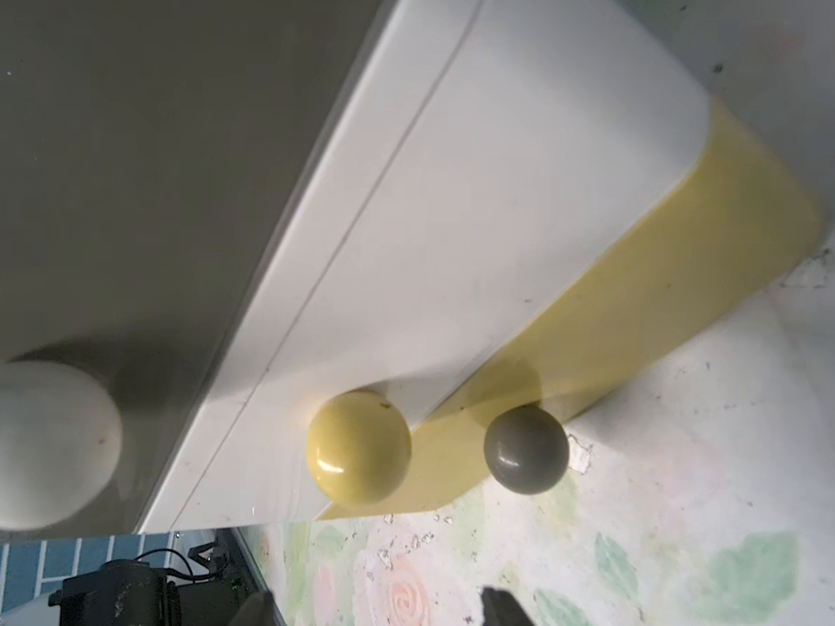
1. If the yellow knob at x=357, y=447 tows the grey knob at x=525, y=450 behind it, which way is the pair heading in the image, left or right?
left
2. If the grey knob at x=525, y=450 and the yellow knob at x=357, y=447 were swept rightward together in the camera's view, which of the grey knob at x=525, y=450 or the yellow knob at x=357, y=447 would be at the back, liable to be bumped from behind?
the yellow knob
